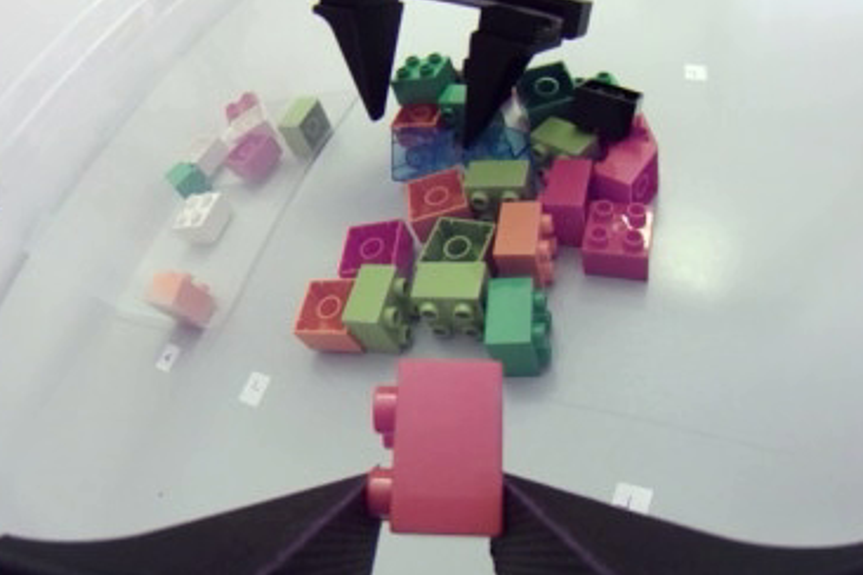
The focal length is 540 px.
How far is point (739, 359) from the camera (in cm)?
20.4
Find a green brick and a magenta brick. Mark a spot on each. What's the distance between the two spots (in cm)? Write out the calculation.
Green brick: at (515, 338), depth ≈ 20.9 cm
Magenta brick: at (621, 225), depth ≈ 23.3 cm
Difference in the image plane ≈ 7.6 cm
Depth difference = 23.3 − 20.9 = 2.4 cm
Total distance = √(difference in the image plane² + depth difference²) = √(7.6² + 2.4²) = 8.0 cm
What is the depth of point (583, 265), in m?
0.24
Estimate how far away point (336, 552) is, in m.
0.07
